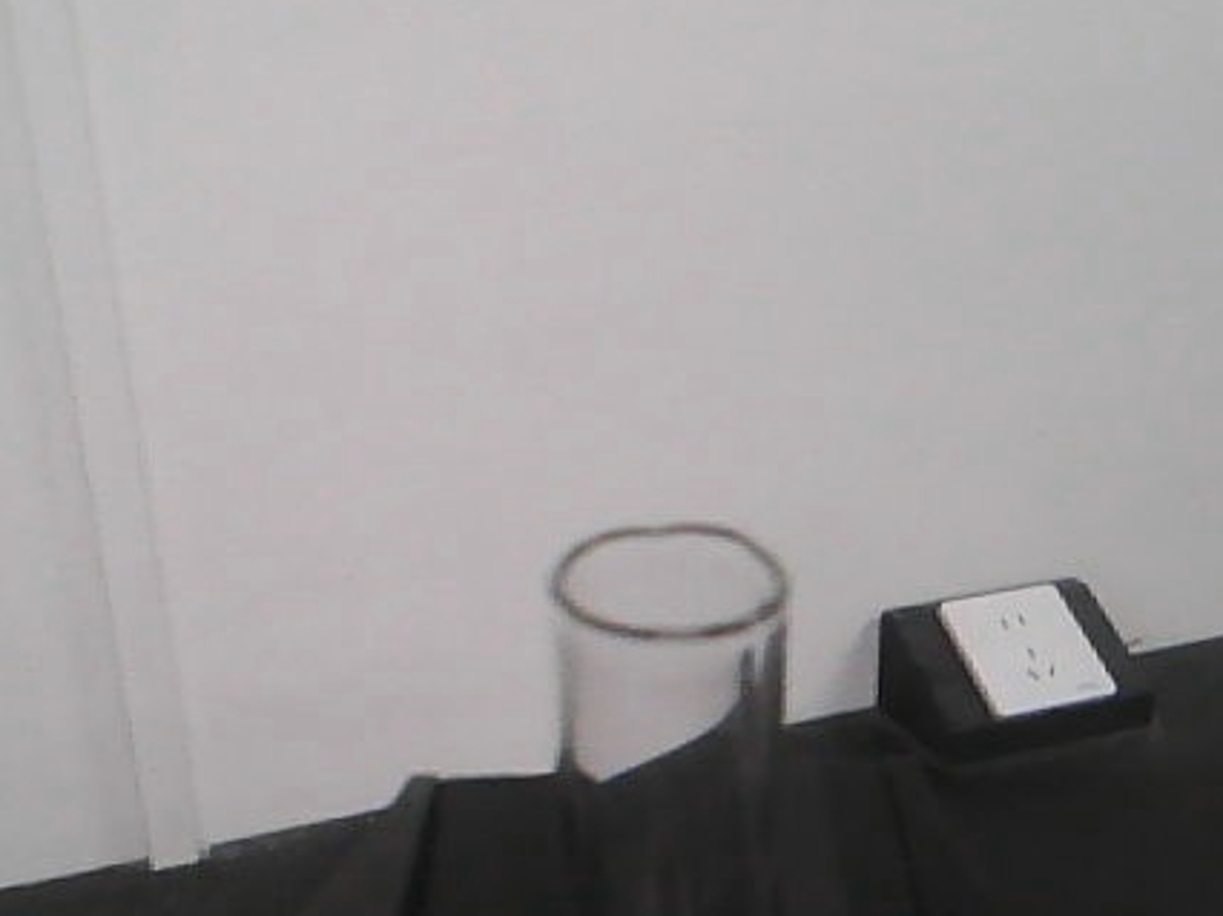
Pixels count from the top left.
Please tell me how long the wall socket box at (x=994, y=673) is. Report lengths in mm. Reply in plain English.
Physically, the wall socket box at (x=994, y=673) is about 154 mm in length.
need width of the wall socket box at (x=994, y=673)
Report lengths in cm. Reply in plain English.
The width of the wall socket box at (x=994, y=673) is 10.3 cm.
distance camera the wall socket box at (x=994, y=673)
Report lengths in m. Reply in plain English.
The wall socket box at (x=994, y=673) is at a depth of 0.861 m.
